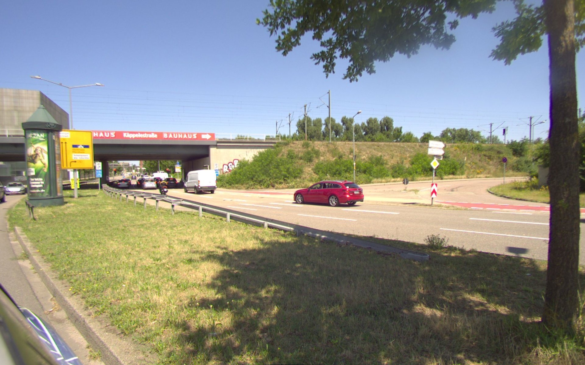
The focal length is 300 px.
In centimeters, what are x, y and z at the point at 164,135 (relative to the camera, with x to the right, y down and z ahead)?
(-1728, -632, 4261)

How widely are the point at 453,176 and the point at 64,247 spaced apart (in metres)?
48.0

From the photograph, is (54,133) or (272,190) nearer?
(54,133)

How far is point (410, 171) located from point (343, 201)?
32.3 meters

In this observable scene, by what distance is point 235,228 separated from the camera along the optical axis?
8.77m

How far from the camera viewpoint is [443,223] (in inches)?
403

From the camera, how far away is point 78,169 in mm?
24411

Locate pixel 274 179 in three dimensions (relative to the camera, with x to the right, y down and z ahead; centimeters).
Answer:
(-168, -29, 3915)

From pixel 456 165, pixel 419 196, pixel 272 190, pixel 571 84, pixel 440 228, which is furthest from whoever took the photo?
pixel 456 165

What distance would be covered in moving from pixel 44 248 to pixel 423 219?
11.5 m

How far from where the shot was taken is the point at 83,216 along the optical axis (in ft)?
42.8

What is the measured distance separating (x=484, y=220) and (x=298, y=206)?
946 cm

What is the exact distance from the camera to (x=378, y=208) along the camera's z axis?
51.9 feet

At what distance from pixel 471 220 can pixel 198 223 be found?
9.59 metres

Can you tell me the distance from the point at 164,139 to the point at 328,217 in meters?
36.3

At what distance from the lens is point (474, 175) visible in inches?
1907

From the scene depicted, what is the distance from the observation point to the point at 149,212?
1407 centimetres

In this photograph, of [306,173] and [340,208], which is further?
[306,173]

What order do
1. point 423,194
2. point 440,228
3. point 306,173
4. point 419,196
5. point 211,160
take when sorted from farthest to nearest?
point 211,160 → point 306,173 → point 423,194 → point 419,196 → point 440,228

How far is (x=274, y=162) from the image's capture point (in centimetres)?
4153

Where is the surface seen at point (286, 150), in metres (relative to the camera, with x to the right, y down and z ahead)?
(-0.15, -4.58, 45.67)

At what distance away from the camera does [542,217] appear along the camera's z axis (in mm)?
11381

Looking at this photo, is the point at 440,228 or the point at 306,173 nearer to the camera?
the point at 440,228
